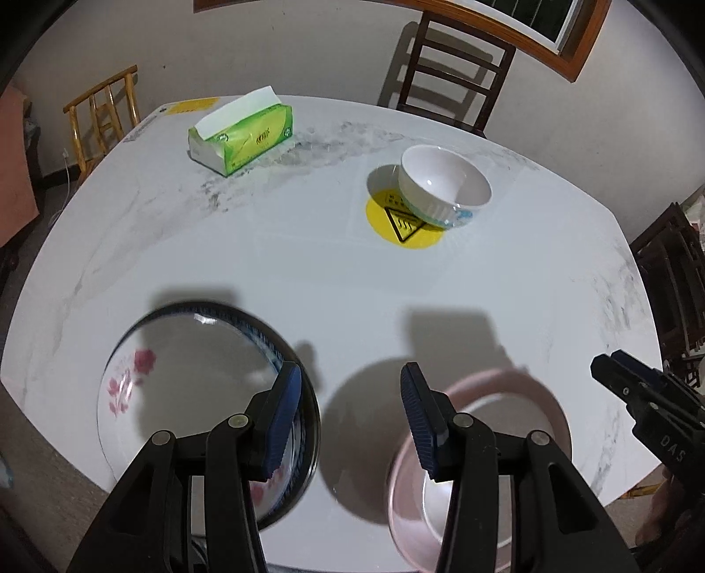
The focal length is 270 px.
point x=341, y=73 depth estimate: 774 mm
shallower of point x=402, y=489 and point x=252, y=454: point x=252, y=454
est. distance point x=341, y=73 to point x=125, y=246: 991 mm
farther from viewpoint point x=309, y=471 vs point x=458, y=303: point x=458, y=303
depth reading for point x=378, y=128: 407 mm
